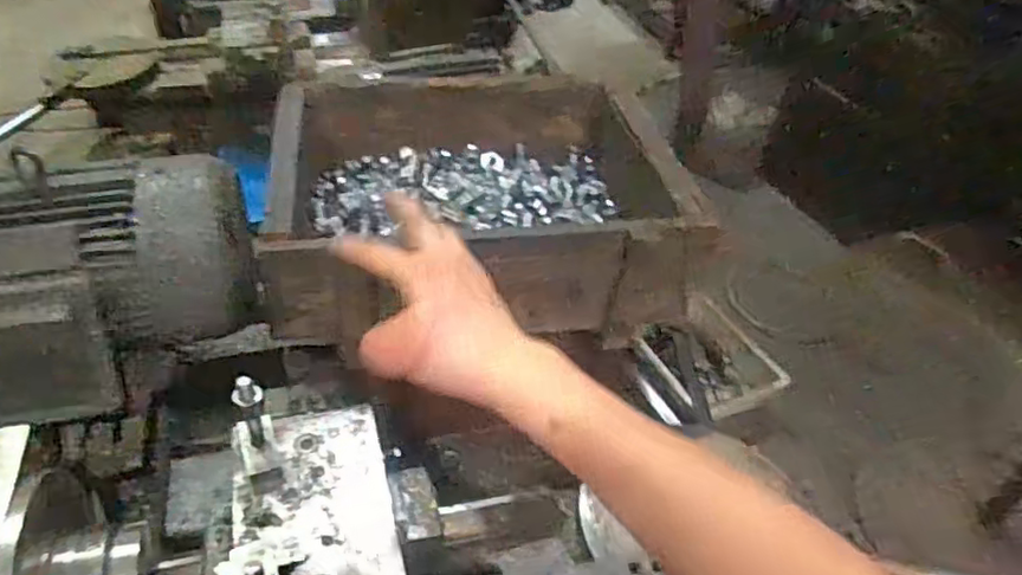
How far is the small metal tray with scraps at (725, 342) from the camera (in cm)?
87.4
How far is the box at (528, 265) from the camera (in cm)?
77.4
